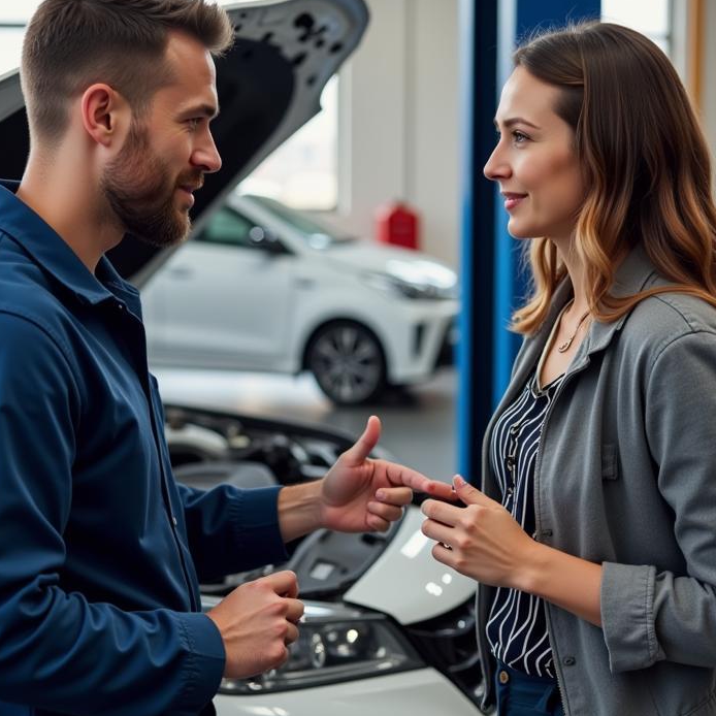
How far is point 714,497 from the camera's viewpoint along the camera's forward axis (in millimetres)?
1448

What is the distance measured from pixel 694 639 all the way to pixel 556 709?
22 cm

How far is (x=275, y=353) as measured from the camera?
933 cm

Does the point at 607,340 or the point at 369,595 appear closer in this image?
the point at 607,340

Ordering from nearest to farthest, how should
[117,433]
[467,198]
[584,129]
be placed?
[117,433] < [584,129] < [467,198]

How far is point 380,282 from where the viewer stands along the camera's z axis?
916 cm

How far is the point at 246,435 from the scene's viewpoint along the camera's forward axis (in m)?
3.63

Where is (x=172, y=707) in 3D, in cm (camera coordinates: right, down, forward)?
(-19, 35, 130)

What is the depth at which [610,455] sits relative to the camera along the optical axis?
1538 mm

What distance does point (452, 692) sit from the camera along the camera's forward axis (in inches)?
90.5

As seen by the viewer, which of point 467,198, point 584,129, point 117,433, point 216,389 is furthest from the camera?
point 216,389

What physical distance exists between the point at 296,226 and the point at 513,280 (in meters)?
6.36

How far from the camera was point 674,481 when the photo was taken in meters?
1.48

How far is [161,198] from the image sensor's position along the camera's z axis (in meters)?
1.42

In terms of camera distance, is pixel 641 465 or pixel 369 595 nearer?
pixel 641 465

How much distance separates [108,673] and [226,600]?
194 millimetres

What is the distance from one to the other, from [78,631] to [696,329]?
2.46 feet

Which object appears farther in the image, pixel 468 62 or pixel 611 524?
pixel 468 62

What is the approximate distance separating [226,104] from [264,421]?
4.04ft

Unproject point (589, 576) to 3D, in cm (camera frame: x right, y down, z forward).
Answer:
(27, 25, 151)

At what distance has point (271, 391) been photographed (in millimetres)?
10310

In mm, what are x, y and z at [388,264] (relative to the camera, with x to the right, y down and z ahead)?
(218, -668, 9525)

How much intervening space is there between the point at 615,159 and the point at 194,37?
1.71 ft
